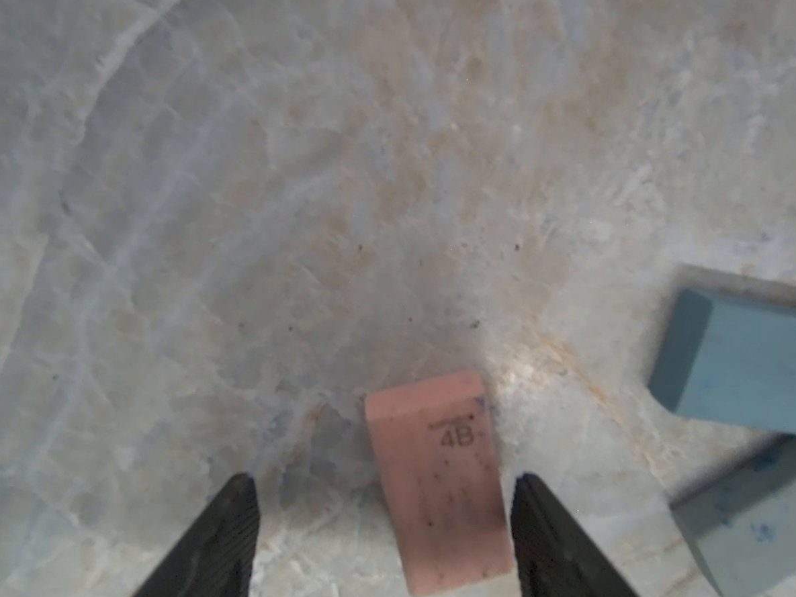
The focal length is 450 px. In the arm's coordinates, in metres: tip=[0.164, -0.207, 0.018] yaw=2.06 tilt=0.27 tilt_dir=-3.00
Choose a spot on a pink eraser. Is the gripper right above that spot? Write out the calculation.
Pink eraser: at (429, 420)
Spot straight below the gripper: (388, 491)
Gap right in the picture ≈ 0.008 m
Gap up in the picture ≈ 0.016 m
Picture right, in the arm's axes = (cos(yaw), sin(yaw)) = (cos(2.06), sin(2.06)) = (-0.470, 0.883)
Picture up, in the arm's axes = (-sin(yaw), cos(yaw)) = (-0.883, -0.470)
Move = gap right · picture right + gap up · picture up = 0.008 · (-0.470, 0.883) + 0.016 · (-0.883, -0.470) = (-0.018, 0.000) m
Goal = tip + move = (0.164, -0.207) + (-0.018, 0.000) = (0.146, -0.207) m
Distance to move = √((-0.018)² + 0.000²) = 0.018 m
Lined up (within 0.02 m)? 0.018 < 0.02, so yes
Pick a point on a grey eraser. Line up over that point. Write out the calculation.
Grey eraser: at (770, 518)
Spot straight below the gripper: (388, 491)
Gap right in the picture ≈ 0.088 m
Gap up in the picture ≈ -0.012 m
Picture right, in the arm's axes = (cos(yaw), sin(yaw)) = (cos(2.06), sin(2.06)) = (-0.470, 0.883)
Picture up, in the arm's axes = (-sin(yaw), cos(yaw)) = (-0.883, -0.470)
Move = gap right · picture right + gap up · picture up = 0.088 · (-0.470, 0.883) + (-0.012) · (-0.883, -0.470) = (-0.031, 0.083) m
Goal = tip + move = (0.164, -0.207) + (-0.031, 0.083) = (0.133, -0.124) m
Distance to move = √((-0.031)² + 0.083²) = 0.089 m
Lined up before moving (within 0.02 m)? 0.089 ≥ 0.02, so no
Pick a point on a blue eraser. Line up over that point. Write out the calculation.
Blue eraser: at (756, 364)
Spot straight below the gripper: (388, 491)
Gap right in the picture ≈ 0.076 m
Gap up in the picture ≈ 0.025 m
Picture right, in the arm's axes = (cos(yaw), sin(yaw)) = (cos(2.06), sin(2.06)) = (-0.470, 0.883)
Picture up, in the arm's axes = (-sin(yaw), cos(yaw)) = (-0.883, -0.470)
Move = gap right · picture right + gap up · picture up = 0.076 · (-0.470, 0.883) + 0.025 · (-0.883, -0.470) = (-0.058, 0.055) m
Goal = tip + move = (0.164, -0.207) + (-0.058, 0.055) = (0.106, -0.152) m
Distance to move = √((-0.058)² + 0.055²) = 0.080 m
Lined up before moving (within 0.02 m)? 0.080 ≥ 0.02, so no
